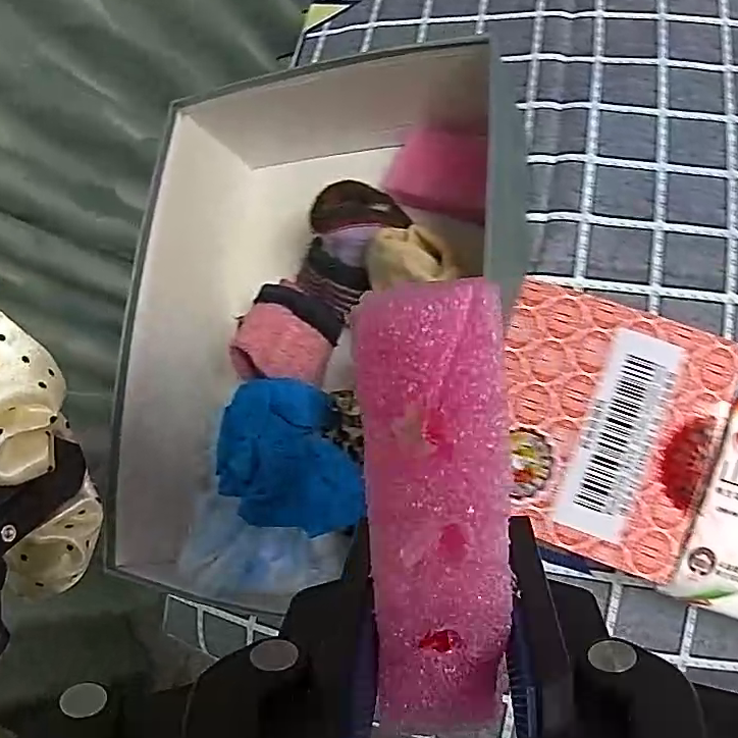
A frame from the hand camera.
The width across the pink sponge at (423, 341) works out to 0.019 meters.
